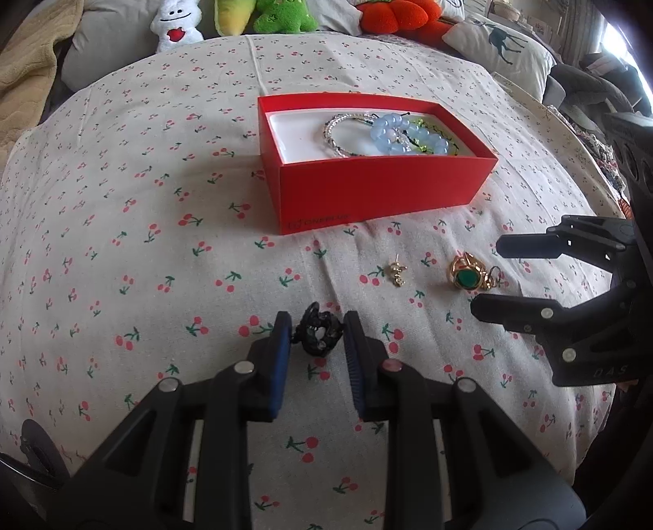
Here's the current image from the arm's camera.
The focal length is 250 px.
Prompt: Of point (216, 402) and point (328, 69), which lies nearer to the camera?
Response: Point (216, 402).

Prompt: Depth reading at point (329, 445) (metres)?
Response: ~0.096 m.

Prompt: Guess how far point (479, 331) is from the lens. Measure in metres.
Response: ~0.136 m.

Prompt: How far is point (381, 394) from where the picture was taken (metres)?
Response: ~0.069 m.

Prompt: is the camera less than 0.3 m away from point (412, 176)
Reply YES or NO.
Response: YES.

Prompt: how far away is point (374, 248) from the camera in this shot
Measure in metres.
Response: ~0.163 m.

